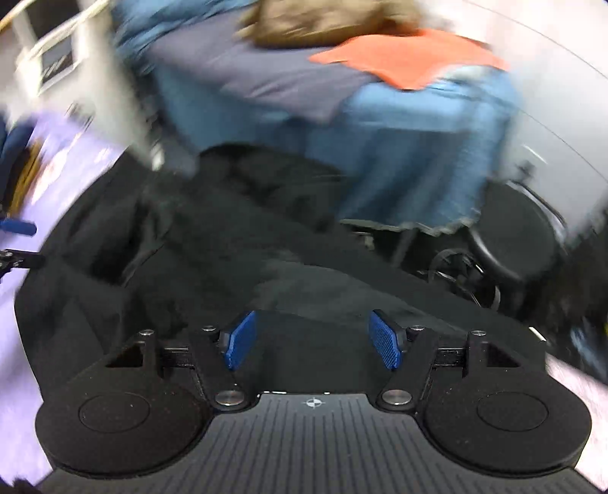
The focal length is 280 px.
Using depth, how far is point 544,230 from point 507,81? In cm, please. approximately 41.4 cm
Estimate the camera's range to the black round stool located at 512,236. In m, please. approximately 0.565 m
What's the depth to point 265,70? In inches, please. approximately 19.7 in
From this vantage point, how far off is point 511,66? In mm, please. approximately 606 mm
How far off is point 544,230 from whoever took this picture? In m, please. approximately 0.577 m
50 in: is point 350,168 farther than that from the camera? no
